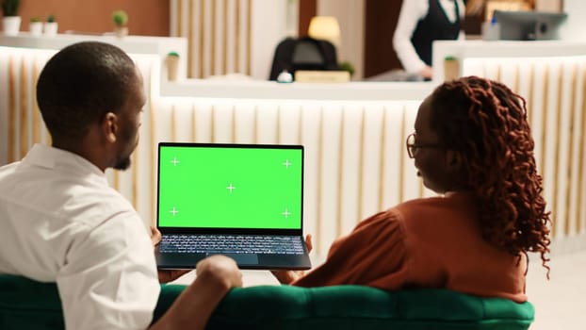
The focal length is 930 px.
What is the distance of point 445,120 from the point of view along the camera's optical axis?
1697 millimetres

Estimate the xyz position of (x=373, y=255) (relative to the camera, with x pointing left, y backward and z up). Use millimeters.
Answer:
(-139, -1611, -155)

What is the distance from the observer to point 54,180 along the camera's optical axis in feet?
4.99

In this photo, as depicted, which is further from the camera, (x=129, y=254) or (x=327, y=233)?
(x=327, y=233)

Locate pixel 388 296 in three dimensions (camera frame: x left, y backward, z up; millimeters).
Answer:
(-149, -1453, -205)

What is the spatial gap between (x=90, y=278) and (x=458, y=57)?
3.40 metres

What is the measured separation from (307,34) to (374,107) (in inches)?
210

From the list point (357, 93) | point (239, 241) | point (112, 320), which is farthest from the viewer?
point (357, 93)

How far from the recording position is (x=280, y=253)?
92.2 inches

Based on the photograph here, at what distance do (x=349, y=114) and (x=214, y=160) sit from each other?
1816 mm

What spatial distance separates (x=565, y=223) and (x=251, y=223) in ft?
10.2

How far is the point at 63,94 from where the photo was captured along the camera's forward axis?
1.55 metres

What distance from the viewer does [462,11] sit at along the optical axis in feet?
20.4

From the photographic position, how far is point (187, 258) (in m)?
2.23

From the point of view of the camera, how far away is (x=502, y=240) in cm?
160

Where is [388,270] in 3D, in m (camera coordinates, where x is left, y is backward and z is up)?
(-0.16, -1.58, -0.18)

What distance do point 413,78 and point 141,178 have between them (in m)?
1.60

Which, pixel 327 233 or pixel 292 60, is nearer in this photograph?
pixel 327 233

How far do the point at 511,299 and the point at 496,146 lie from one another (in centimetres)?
26

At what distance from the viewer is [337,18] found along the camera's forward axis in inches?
400

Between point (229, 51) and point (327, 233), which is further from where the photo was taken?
point (229, 51)

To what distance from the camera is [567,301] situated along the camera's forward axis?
4.41 metres

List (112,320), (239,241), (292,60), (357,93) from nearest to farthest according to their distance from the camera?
(112,320) → (239,241) → (357,93) → (292,60)
